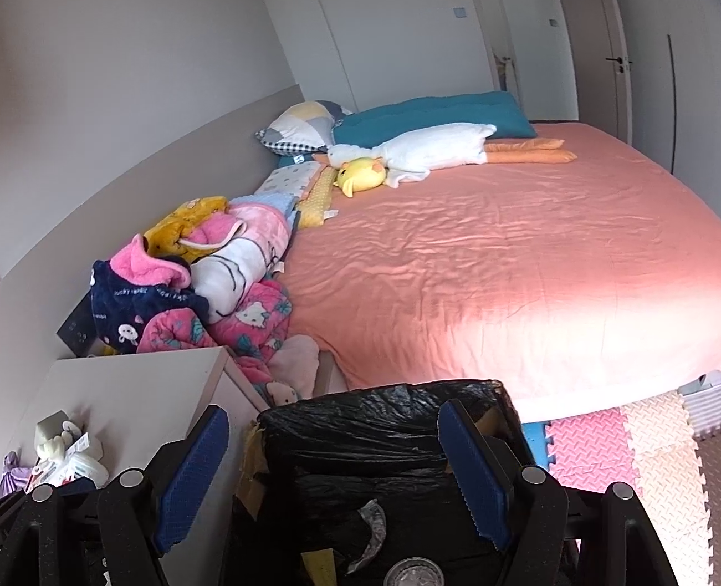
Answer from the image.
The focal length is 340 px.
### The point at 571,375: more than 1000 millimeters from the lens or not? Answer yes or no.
no

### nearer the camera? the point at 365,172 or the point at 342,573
the point at 342,573

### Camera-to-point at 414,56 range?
~2210 millimeters

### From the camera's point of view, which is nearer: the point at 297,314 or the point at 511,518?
the point at 511,518

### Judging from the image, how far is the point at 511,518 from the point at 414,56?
~2921 millimeters

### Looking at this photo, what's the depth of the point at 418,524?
~413 millimeters

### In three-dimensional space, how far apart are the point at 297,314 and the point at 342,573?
~604 millimeters

